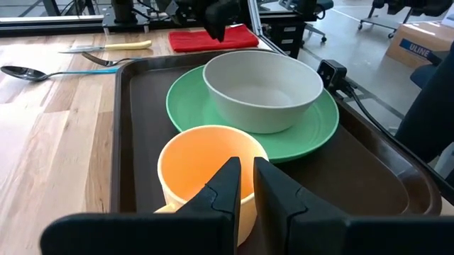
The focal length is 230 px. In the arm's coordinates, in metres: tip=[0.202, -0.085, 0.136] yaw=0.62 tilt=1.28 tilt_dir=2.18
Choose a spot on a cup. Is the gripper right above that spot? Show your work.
Cup: pixel (206, 159)
Where the gripper would land: below the picture
Offset right in the picture ≈ -0.030 m
Offset up in the picture ≈ 0.085 m
Picture right, in the arm's axes = (cos(yaw), sin(yaw)) = (cos(0.62), sin(0.62)) = (0.814, 0.581)
Picture up, in the arm's axes = (-sin(yaw), cos(yaw)) = (-0.581, 0.814)
Move = offset right × picture right + offset up × picture up = -0.030 × (0.814, 0.581) + 0.085 × (-0.581, 0.814) = (-0.074, 0.052) m
New position = tip + move = (0.202, -0.085) + (-0.074, 0.052) = (0.128, -0.033) m
Length of the move = √((-0.074)² + 0.052²) = 0.090 m
Lined up (within 0.02 m)? 0.090 ≥ 0.02, so no
